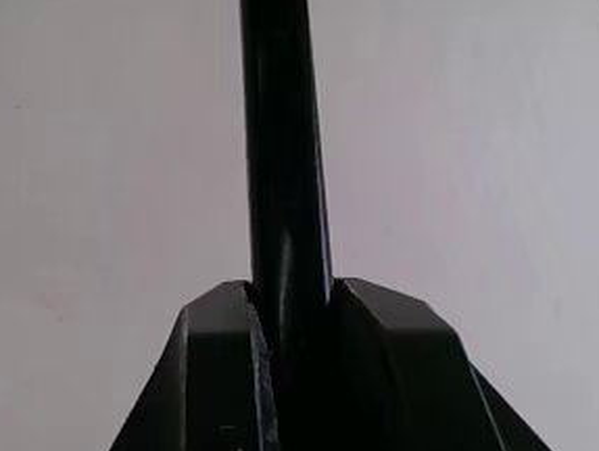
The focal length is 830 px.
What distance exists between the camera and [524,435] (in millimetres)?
70

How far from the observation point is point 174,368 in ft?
0.238

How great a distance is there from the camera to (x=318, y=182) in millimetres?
96

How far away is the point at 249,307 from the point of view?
0.086m

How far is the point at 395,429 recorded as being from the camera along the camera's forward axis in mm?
68

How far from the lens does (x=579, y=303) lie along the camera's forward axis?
9.26 inches

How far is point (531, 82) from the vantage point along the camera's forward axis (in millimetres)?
260

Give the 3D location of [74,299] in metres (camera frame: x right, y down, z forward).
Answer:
(-0.044, 0.014, 0.156)

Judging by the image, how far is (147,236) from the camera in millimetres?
169

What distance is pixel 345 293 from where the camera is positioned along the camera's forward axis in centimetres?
9.0

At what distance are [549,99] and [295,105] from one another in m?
0.182

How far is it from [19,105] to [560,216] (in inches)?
6.06

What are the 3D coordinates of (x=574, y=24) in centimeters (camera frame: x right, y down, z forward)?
(8.7, -6.5, 28.4)

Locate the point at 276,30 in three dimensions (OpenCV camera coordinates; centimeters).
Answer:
(-0.3, -2.3, 10.1)

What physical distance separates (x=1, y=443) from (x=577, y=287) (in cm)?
16.2

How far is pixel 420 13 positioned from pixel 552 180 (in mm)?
61

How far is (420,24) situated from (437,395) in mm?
186

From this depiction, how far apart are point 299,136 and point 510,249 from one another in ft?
0.470
